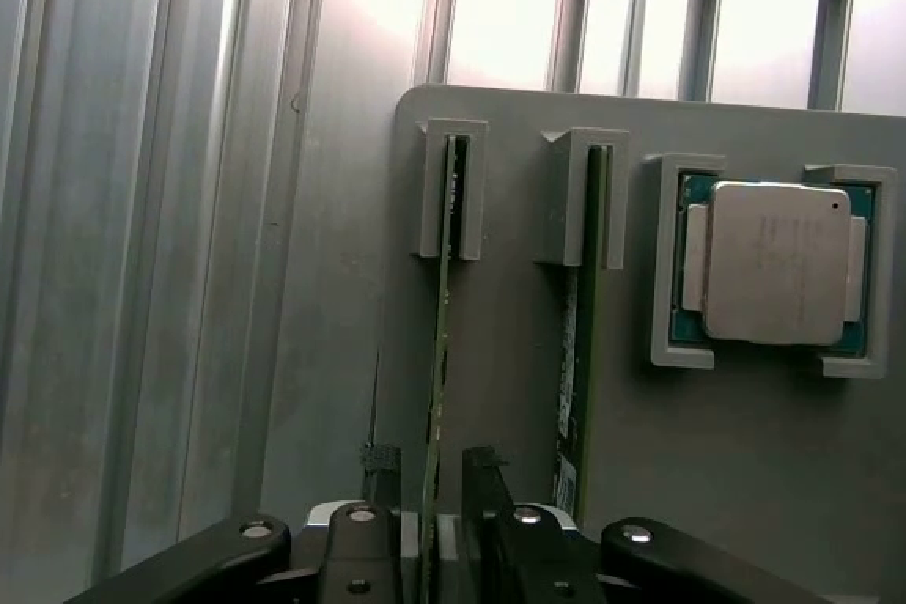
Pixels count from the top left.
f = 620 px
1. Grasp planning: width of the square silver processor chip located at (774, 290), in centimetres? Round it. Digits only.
4
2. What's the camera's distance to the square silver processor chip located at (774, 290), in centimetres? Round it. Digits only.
16
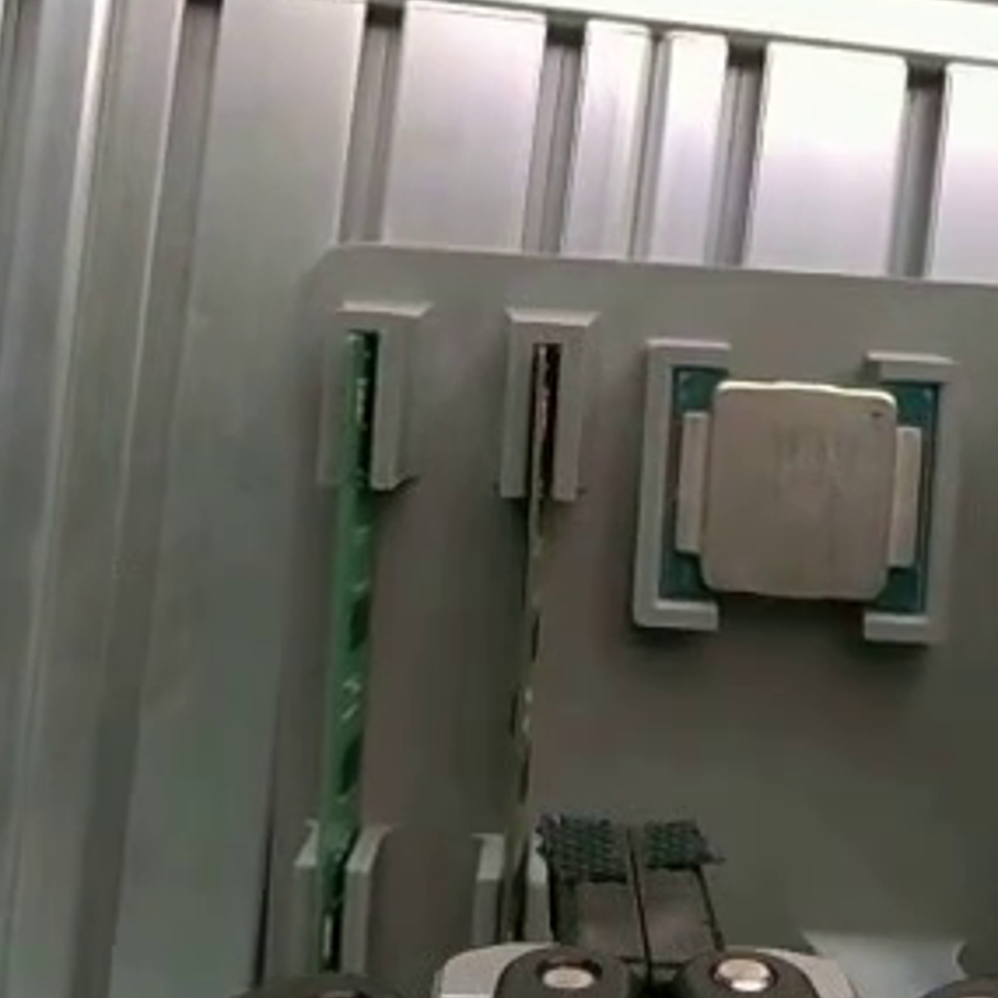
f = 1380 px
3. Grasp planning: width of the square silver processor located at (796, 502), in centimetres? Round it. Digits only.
4
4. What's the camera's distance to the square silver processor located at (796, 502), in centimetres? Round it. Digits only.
28
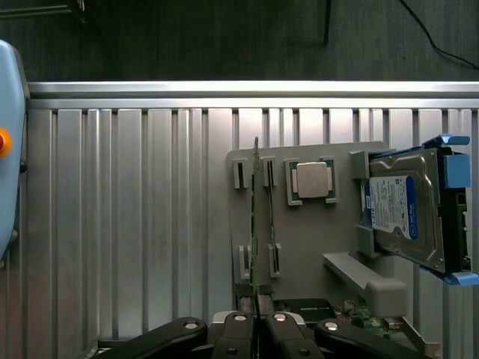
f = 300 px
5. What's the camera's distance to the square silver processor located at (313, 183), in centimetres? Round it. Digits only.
37
